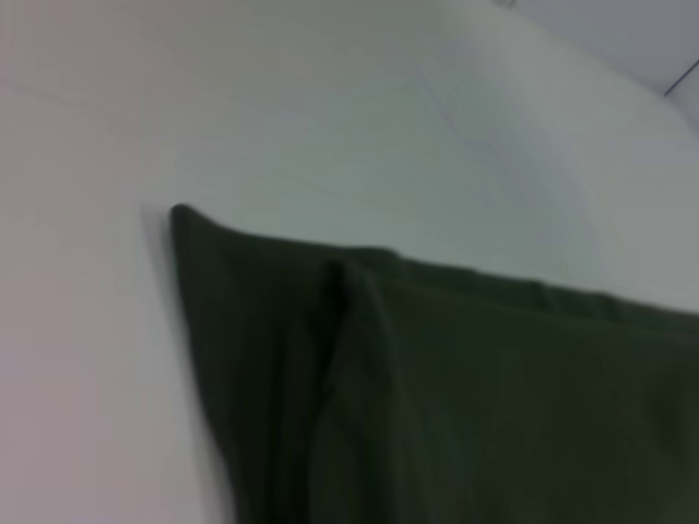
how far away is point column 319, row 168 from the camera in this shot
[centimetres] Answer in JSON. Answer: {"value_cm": 41.9}
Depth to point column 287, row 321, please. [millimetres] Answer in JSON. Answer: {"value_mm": 311}
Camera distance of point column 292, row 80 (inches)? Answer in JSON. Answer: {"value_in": 18.8}
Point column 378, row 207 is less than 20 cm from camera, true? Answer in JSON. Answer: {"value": false}
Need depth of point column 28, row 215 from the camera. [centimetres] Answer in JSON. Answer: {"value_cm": 27.5}
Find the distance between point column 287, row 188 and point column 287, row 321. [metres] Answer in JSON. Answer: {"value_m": 0.105}
